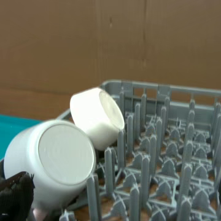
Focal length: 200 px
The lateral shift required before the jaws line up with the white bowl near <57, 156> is 85 millimeters left.
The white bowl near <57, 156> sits 243 millimeters from the camera.
